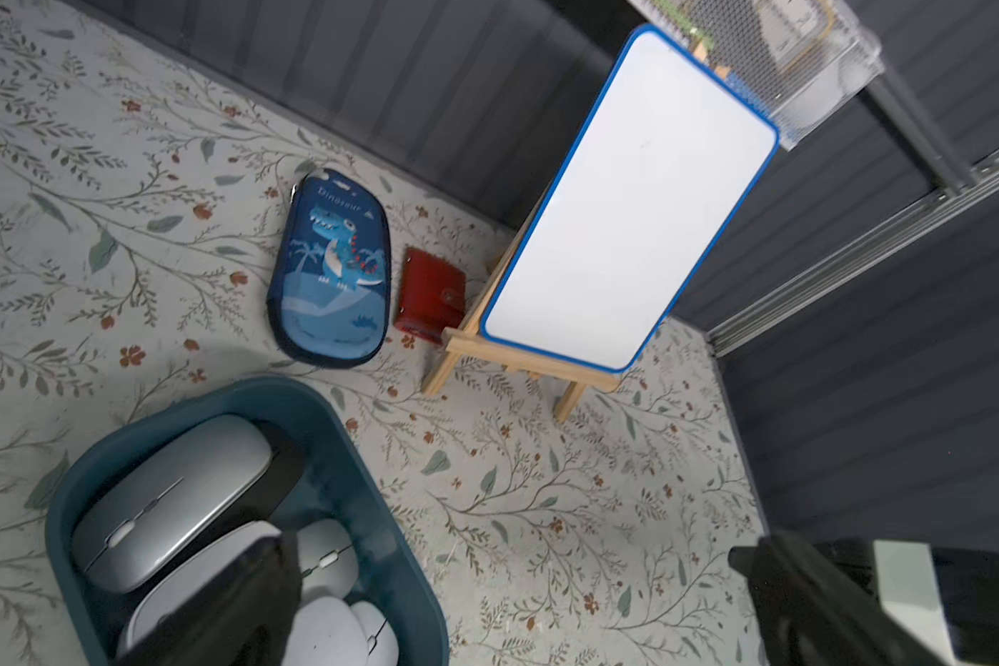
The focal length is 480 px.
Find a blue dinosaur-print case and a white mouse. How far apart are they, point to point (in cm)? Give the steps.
Blue dinosaur-print case: pixel (331, 279), depth: about 46.5 cm
White mouse: pixel (384, 651), depth: about 34.5 cm
Difference across the image: about 26.5 cm
Depth difference = 46.5 - 34.5 = 12.0 cm
Straight-line distance = sqrt(difference across the image^2 + depth difference^2) = sqrt(26.5^2 + 12.0^2) = 29.1 cm
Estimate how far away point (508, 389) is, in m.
0.571
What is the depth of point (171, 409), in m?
0.307
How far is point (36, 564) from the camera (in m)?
0.281
